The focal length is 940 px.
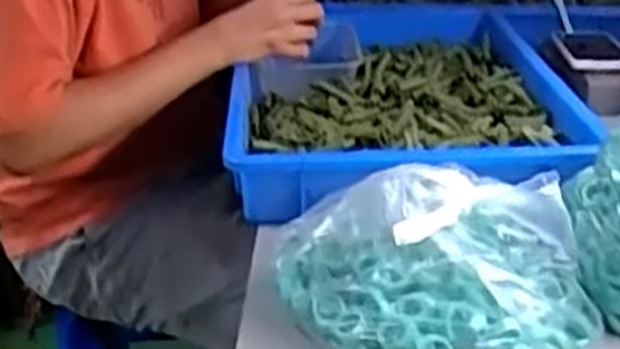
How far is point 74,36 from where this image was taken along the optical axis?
3.749 ft

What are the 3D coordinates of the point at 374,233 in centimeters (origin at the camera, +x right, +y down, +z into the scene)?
(5.3, 4.8, 77.1)

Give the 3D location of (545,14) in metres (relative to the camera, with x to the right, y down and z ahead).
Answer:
(0.346, -0.236, 1.415)

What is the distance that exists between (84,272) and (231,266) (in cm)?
20.9

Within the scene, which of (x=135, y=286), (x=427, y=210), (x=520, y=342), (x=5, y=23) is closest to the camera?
(x=520, y=342)

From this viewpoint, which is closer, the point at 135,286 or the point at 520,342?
the point at 520,342

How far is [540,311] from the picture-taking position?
0.71 metres

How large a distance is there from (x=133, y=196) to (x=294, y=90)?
0.25 metres

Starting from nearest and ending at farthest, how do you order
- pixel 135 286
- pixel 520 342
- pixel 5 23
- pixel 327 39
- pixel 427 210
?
pixel 520 342
pixel 427 210
pixel 5 23
pixel 135 286
pixel 327 39

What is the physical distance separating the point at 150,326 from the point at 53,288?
0.14 m

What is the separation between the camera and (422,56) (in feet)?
4.13

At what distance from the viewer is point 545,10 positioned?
141.9 centimetres

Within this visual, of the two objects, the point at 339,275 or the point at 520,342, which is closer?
the point at 520,342

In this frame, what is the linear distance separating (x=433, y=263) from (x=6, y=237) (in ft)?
2.45

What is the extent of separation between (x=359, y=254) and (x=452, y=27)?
2.605ft

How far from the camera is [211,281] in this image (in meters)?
1.14

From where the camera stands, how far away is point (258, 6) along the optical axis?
1.15m

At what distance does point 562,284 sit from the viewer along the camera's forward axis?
73.9 cm

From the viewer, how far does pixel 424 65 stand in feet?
4.08

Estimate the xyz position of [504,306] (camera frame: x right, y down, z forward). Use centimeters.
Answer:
(14.1, 9.6, 69.2)

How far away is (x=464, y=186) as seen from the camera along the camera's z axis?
0.76 metres

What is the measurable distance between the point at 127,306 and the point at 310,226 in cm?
51.0

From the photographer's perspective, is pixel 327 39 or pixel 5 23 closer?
pixel 5 23
